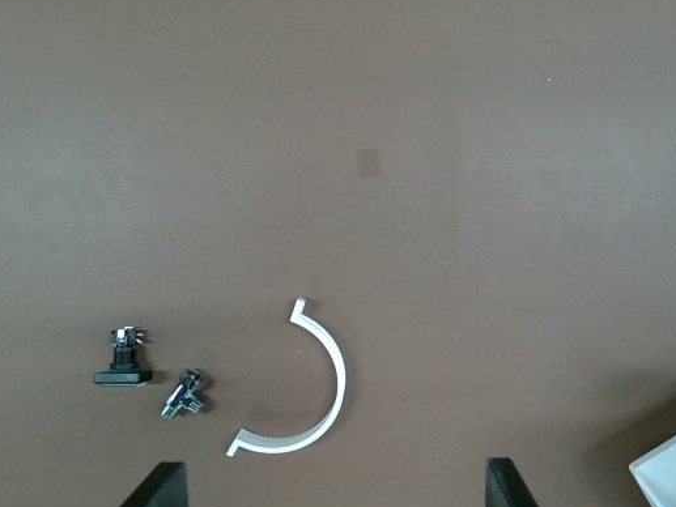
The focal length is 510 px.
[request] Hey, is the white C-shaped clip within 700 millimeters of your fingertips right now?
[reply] yes
